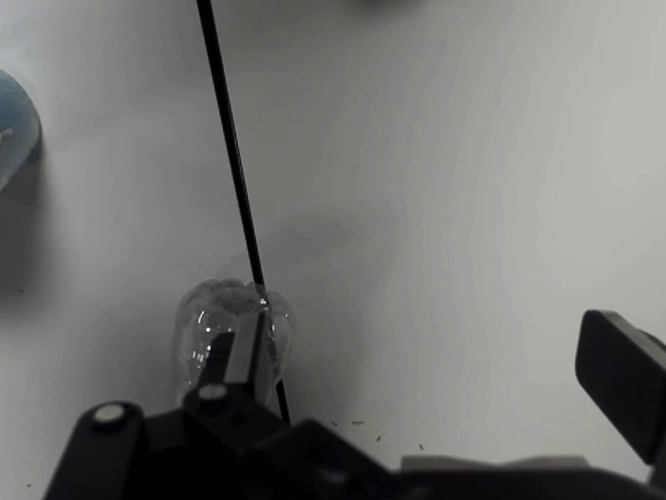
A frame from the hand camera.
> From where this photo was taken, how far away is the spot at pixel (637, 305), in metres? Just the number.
0.512
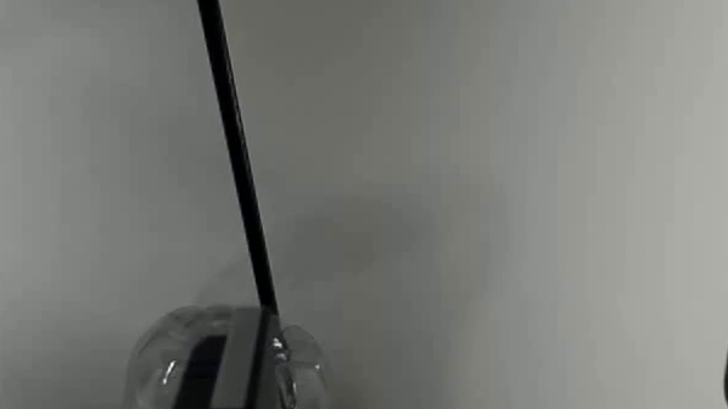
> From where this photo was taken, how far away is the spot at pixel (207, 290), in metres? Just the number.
0.324
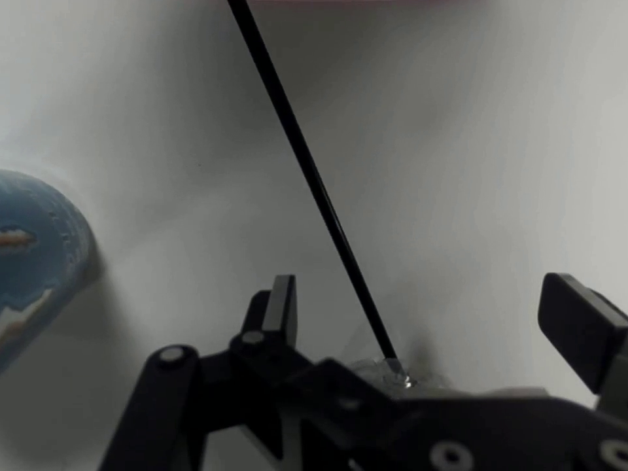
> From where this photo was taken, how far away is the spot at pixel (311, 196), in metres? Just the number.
0.226
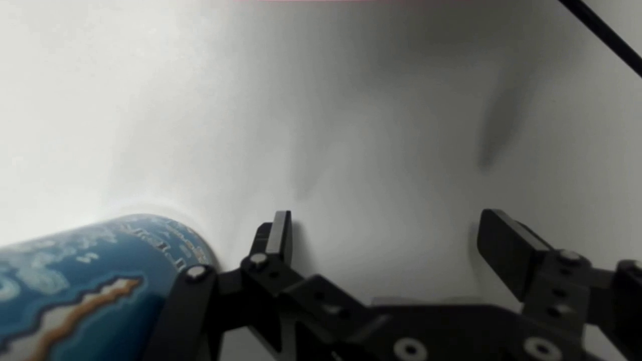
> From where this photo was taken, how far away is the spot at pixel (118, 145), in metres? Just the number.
0.163
